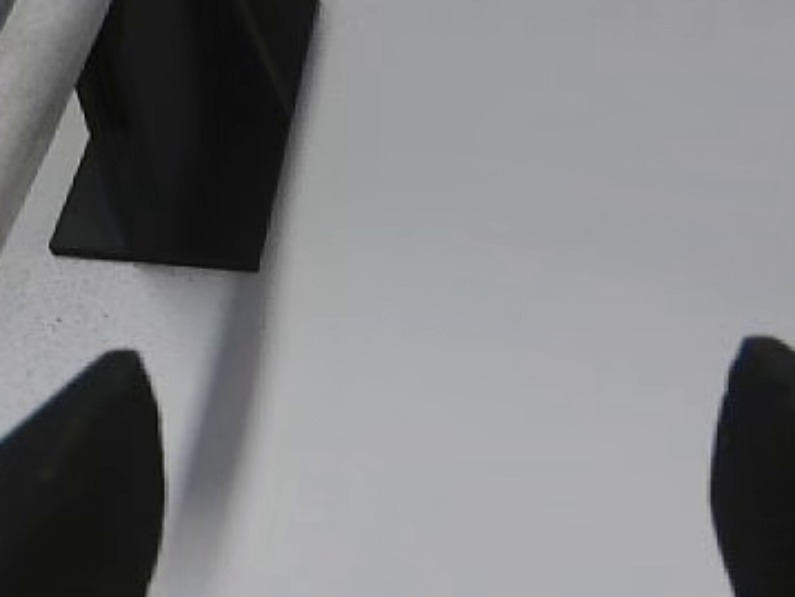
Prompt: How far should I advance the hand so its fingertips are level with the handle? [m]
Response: Still 0.160 m.

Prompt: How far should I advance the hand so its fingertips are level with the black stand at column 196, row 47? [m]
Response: Still 0.294 m.

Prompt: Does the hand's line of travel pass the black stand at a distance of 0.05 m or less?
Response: no

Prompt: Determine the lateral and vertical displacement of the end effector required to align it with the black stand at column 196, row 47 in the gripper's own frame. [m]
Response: You'd move 0.087 m to the left and 0.041 m down.

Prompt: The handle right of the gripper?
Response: no

